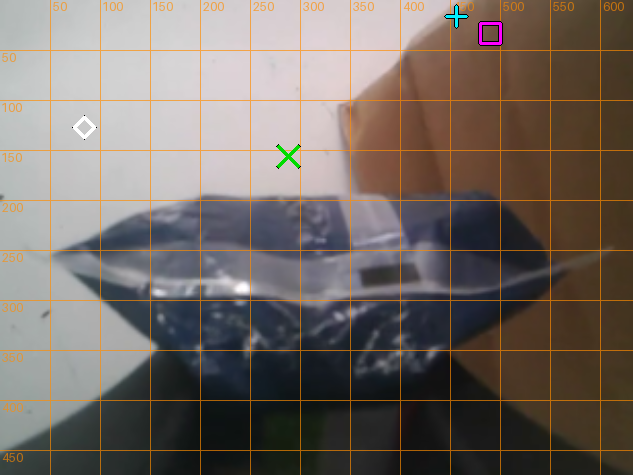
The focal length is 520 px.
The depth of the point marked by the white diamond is 10 inches.
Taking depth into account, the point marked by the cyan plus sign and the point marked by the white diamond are 7 inches apart.
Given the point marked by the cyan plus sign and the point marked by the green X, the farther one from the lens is the point marked by the green X.
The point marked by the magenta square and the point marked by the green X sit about 6 inches from each other.
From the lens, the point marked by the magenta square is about 7 inches away.
